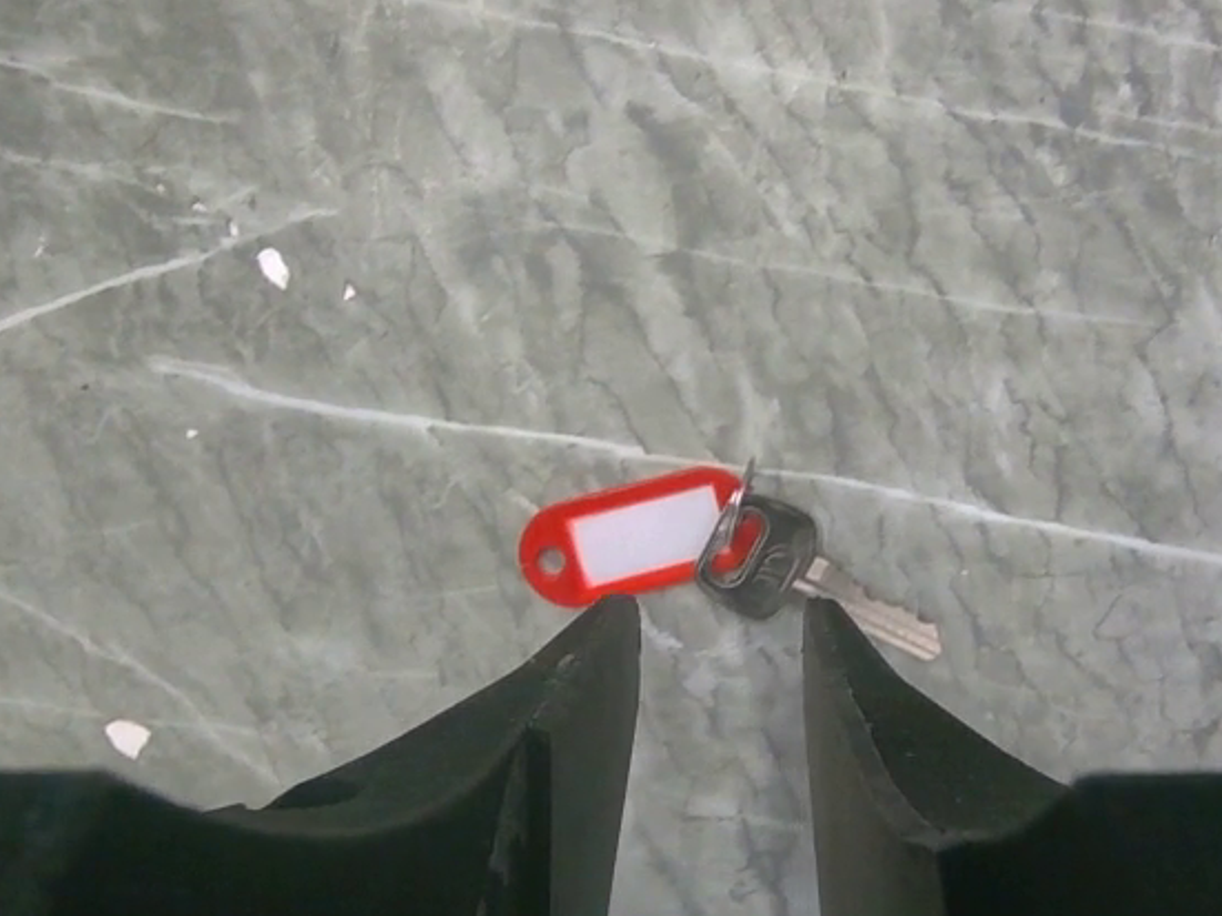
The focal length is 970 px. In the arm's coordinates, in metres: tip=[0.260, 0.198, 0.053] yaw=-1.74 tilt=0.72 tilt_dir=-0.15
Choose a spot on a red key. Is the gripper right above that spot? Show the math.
Red key: pixel (626, 537)
Going straight down, the gripper lands at: (728, 558)
Offset right in the image ≈ -0.020 m
Offset up in the image ≈ 0.005 m
Image right, in the arm's axes = (cos(yaw), sin(yaw)) = (cos(-1.74), sin(-1.74)) = (-0.168, -0.986)
Image up, in the arm's axes = (-sin(yaw), cos(yaw)) = (0.986, -0.168)
Move = offset right × image right + offset up × image up = -0.020 × (-0.168, -0.986) + 0.005 × (0.986, -0.168) = (0.008, 0.019) m
New position = tip + move = (0.260, 0.198) + (0.008, 0.019) = (0.268, 0.217) m
Length of the move = √(0.008² + 0.019²) = 0.021 m
Lined up (within 0.02 m)? 0.021 ≥ 0.02, so no
